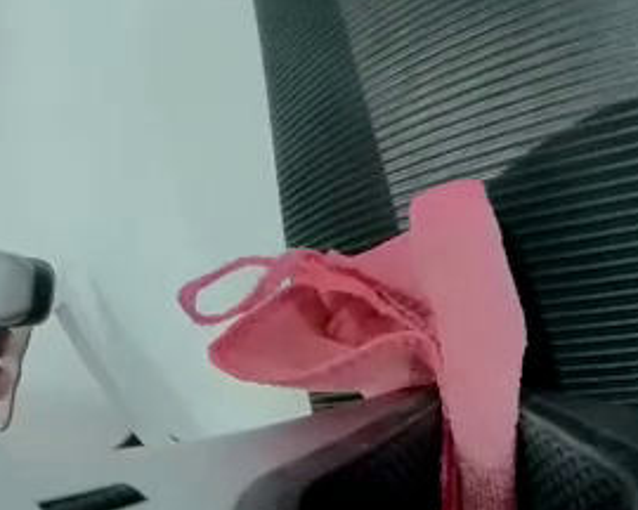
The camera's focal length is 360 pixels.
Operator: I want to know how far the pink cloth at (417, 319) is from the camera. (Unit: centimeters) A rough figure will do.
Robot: Around 10 cm.
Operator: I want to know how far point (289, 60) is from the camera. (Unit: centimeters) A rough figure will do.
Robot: Around 19 cm.
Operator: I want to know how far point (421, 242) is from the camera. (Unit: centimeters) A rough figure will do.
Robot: Around 10 cm.
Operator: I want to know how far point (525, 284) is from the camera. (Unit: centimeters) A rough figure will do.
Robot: Around 12 cm.
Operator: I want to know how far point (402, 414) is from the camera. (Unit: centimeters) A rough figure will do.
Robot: Around 9 cm.
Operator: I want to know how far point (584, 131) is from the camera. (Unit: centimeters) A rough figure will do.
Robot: Around 8 cm.
